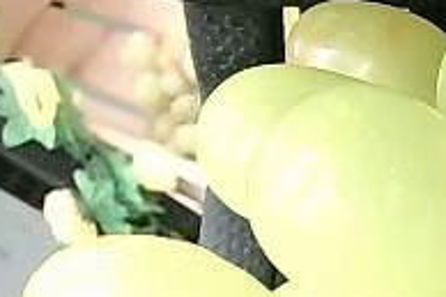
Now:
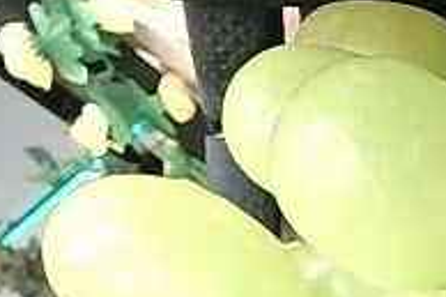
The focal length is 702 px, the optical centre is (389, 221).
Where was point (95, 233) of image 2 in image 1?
moved
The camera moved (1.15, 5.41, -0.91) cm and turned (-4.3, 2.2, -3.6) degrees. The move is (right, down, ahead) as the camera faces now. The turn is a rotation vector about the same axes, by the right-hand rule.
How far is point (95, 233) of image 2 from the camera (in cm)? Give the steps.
In image 1: it moved, so can't triangulate
Depth by eye ≈ 7.4 cm
